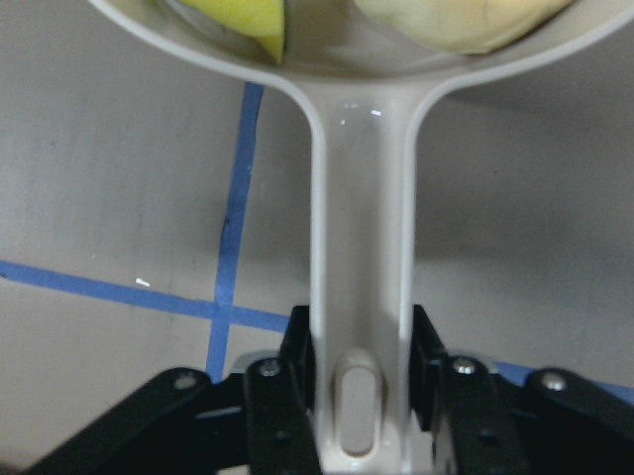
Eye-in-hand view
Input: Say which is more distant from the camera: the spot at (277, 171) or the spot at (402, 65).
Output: spot at (277, 171)
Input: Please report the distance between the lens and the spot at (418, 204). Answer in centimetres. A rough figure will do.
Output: 24
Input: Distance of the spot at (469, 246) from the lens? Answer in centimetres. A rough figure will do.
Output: 24
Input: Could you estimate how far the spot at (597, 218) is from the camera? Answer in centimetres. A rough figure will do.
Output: 23
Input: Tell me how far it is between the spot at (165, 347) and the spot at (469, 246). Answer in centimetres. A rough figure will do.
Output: 17
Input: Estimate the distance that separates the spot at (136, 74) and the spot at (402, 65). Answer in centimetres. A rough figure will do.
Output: 15
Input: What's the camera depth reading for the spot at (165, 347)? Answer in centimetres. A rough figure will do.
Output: 25
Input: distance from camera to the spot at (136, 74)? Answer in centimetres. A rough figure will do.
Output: 24
